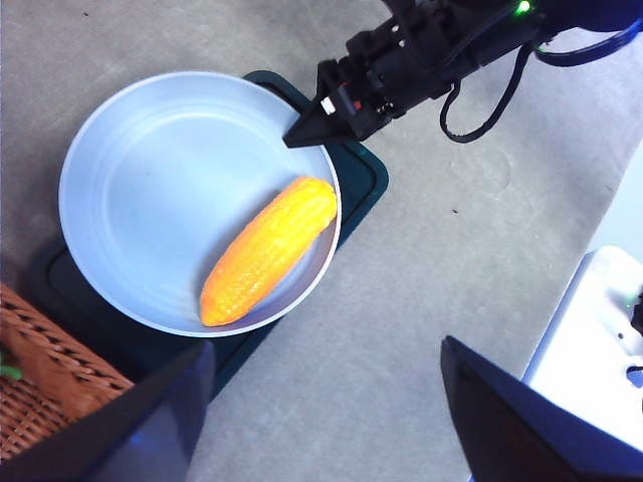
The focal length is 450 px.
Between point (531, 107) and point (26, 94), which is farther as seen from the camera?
point (531, 107)

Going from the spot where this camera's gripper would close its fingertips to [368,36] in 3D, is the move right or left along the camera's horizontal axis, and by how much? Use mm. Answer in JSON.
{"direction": "right", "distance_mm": 26}

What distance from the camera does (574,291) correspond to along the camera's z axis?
17.37 inches

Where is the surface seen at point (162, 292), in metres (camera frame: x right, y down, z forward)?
(-0.125, 0.039, 0.343)

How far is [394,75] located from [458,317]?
214 mm

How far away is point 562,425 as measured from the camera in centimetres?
7.9

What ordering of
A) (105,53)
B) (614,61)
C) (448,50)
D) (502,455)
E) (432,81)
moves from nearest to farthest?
1. (502,455)
2. (448,50)
3. (432,81)
4. (105,53)
5. (614,61)

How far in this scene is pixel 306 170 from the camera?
0.394 metres

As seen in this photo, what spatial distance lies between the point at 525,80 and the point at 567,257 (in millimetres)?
205

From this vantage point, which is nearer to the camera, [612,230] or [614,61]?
[612,230]

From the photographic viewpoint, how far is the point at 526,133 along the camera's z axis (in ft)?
1.604

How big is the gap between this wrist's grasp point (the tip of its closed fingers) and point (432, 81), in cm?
24.0

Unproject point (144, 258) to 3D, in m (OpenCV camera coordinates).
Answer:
(-0.142, 0.013, 0.351)

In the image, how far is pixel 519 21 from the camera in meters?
0.275

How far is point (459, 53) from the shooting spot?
0.942 feet

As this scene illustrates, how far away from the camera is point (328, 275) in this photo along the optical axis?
1.272ft

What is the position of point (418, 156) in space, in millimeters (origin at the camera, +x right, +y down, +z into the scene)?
(88, -84, 449)

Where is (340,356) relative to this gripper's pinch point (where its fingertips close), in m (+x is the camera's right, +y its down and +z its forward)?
(0.008, 0.064, 0.245)

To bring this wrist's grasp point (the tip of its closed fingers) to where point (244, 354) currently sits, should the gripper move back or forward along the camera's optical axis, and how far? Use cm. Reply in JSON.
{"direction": "forward", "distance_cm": 22.3}

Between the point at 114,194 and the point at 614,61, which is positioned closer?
the point at 114,194

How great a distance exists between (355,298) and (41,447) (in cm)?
32.0

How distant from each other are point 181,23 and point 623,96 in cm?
49.9

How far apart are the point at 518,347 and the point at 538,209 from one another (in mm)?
144

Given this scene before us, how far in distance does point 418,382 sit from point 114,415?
12.81 inches

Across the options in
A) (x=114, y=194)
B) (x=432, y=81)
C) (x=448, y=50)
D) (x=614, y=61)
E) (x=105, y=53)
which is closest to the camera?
(x=448, y=50)

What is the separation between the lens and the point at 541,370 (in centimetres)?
40.6

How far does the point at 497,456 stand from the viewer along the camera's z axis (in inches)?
3.54
